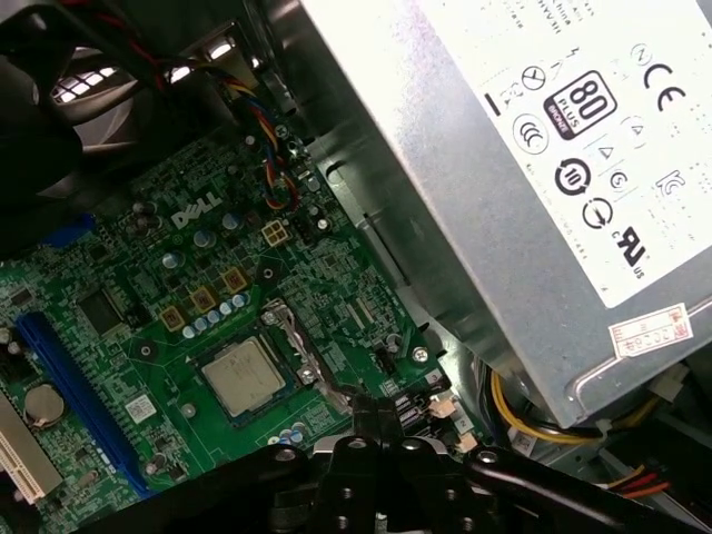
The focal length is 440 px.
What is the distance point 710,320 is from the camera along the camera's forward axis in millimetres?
83

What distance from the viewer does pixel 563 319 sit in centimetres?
8.3

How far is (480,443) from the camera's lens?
22.6 centimetres

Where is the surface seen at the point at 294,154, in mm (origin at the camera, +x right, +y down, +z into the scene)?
(-30, -61, 220)

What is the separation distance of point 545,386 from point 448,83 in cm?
6.0

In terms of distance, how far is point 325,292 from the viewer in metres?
0.226

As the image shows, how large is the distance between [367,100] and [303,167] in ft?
0.469

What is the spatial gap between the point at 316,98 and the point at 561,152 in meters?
0.087

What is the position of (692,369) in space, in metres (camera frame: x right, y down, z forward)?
(0.174, 0.048, 0.224)

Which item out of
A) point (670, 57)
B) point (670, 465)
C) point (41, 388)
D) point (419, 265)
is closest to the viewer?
point (670, 57)

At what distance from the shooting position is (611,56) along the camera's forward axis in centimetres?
7.9

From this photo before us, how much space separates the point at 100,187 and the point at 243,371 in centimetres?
10.6

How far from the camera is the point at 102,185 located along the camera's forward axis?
0.558 ft

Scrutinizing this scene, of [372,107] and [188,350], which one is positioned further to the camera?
[188,350]

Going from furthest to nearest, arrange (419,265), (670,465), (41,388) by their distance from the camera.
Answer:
(41,388)
(670,465)
(419,265)

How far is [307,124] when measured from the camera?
22.8 cm

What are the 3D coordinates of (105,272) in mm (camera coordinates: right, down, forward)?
(-127, -2, 224)

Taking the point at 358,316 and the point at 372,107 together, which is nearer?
the point at 372,107

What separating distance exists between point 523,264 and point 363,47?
50 millimetres

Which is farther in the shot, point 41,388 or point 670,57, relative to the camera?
point 41,388

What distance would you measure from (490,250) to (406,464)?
2.36 inches

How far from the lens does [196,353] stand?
22.7cm

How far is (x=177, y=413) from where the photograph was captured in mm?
229
